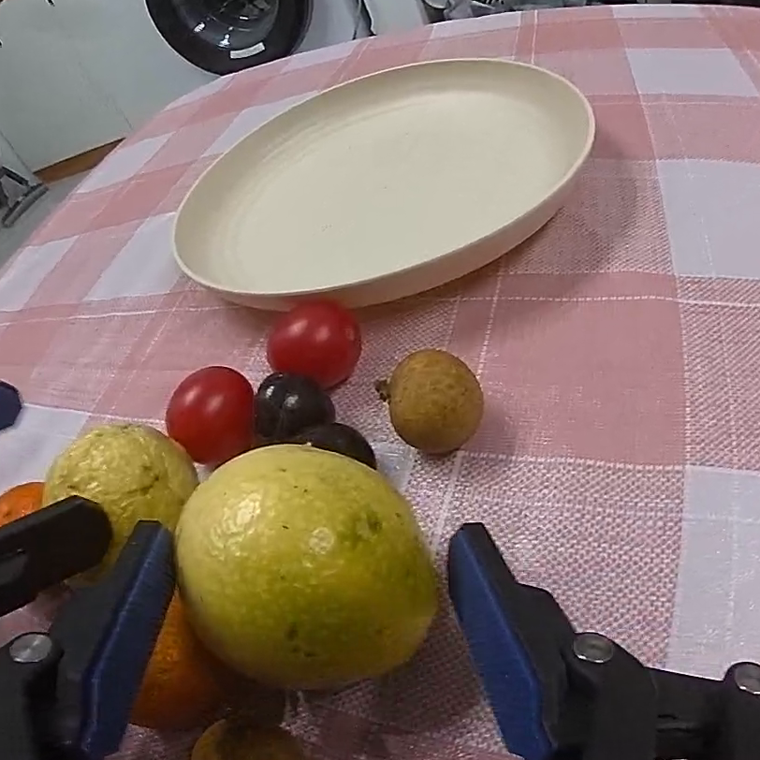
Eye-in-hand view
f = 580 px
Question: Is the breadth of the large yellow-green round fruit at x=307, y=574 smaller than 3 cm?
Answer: No

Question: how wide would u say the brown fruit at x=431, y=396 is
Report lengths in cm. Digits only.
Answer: 2.5

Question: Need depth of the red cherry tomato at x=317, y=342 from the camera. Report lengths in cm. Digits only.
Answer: 17.9

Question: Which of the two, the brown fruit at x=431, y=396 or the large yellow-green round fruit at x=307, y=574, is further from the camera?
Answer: brown fruit

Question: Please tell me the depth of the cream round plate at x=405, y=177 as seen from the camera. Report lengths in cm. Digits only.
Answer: 26.2

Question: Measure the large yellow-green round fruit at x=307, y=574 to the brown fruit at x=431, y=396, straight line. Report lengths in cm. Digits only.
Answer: 6.5

